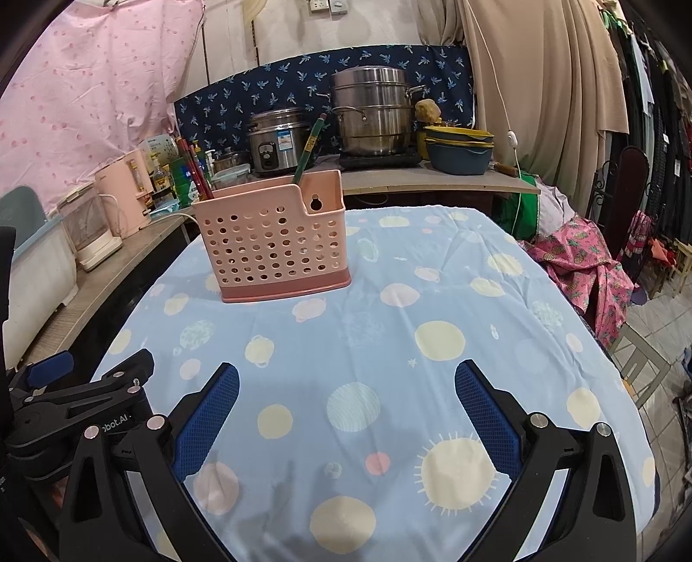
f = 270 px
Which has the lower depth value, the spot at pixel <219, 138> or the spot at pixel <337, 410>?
spot at pixel <337, 410>
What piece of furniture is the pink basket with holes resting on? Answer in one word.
Table
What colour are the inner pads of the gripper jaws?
The inner pads of the gripper jaws are blue.
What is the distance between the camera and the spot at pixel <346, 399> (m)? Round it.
0.22
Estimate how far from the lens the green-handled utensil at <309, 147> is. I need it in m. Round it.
0.25
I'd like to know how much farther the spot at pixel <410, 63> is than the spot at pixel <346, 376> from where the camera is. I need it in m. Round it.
0.60
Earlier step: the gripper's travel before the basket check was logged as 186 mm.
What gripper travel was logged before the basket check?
The logged gripper travel was 186 mm.
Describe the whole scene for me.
A table covered with a patterned cloth fills the middle of the view, with a perforated plastic basket holding some utensils near its far side. Behind it is a counter with metal pots and a basin, and clothes hang on the right. Black robot gripper parts are visible in the foreground.
